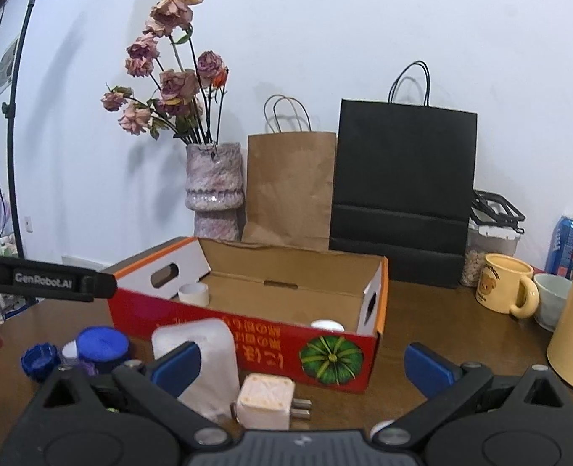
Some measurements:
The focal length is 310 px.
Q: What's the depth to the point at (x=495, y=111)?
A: approx. 514 mm
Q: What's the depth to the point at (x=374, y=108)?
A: approx. 517 mm
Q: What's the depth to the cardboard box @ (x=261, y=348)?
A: approx. 281 mm
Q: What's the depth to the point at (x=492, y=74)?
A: approx. 495 mm
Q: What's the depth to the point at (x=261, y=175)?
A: approx. 677 mm
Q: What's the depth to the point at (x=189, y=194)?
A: approx. 665 mm
